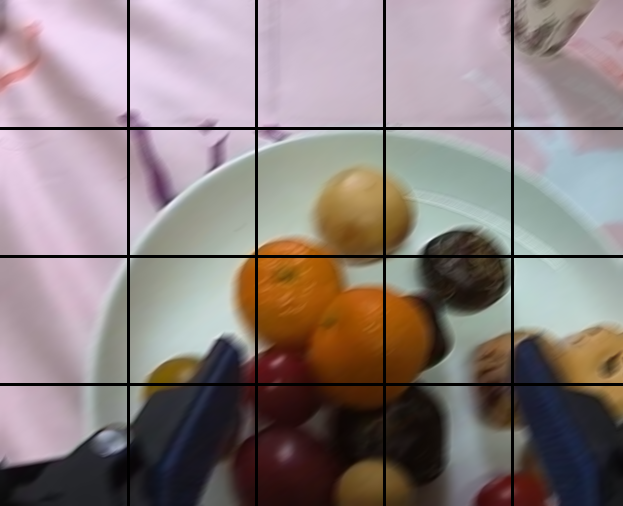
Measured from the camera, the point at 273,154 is 235 millimeters away.
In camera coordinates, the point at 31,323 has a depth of 217 millimeters.
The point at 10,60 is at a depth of 310 millimeters.
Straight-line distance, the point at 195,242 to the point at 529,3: 287 millimeters.
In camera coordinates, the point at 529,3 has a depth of 304 millimeters.
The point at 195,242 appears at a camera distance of 220 millimeters.
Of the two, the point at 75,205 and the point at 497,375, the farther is the point at 75,205.
